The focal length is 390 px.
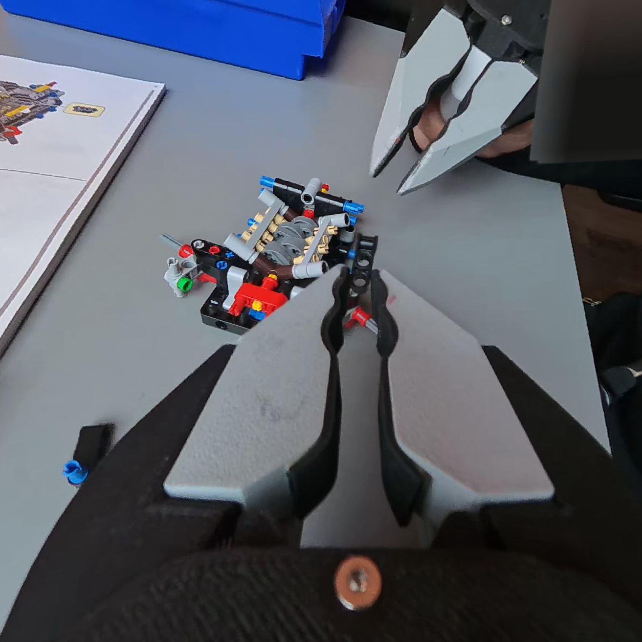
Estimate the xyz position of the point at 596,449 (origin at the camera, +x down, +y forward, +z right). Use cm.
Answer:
(2.3, 6.7, 5.0)

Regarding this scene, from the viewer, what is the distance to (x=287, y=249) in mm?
200

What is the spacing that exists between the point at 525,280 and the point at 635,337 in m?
0.102

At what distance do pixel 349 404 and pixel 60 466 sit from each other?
0.115m

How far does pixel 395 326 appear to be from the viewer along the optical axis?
3.92 inches

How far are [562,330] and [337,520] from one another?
0.170 metres

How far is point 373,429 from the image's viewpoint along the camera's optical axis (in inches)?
7.09

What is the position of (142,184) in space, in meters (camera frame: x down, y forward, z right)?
(-0.087, 0.260, -0.111)

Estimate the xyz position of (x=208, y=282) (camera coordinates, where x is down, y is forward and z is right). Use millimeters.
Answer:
(-21, 219, -59)

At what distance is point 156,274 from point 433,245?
0.168 meters

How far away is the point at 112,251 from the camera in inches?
8.89

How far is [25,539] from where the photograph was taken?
148 mm

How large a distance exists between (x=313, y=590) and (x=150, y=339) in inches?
6.60

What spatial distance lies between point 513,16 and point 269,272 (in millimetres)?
192

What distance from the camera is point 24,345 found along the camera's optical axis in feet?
0.623

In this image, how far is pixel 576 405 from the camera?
196 mm

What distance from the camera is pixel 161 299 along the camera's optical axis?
0.689ft

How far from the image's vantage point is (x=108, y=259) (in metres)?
0.222
